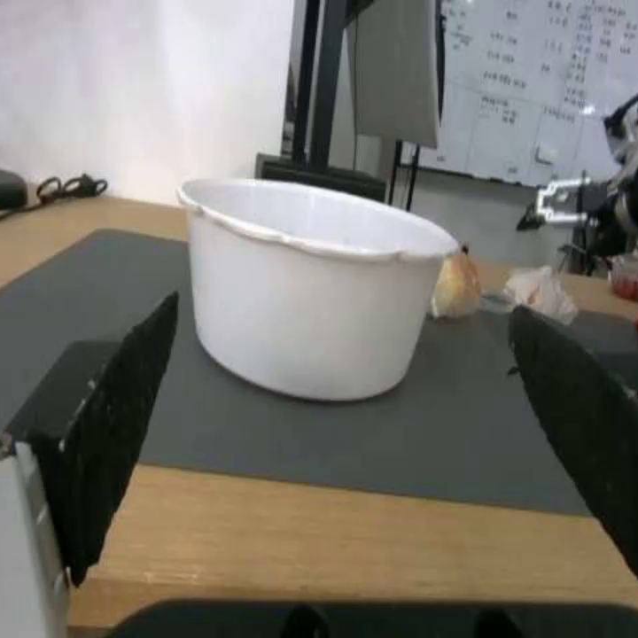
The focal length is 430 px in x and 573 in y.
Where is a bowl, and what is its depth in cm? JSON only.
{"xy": [309, 283], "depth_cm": 26.2}
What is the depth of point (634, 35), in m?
2.735
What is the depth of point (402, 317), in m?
0.296
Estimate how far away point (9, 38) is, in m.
0.687
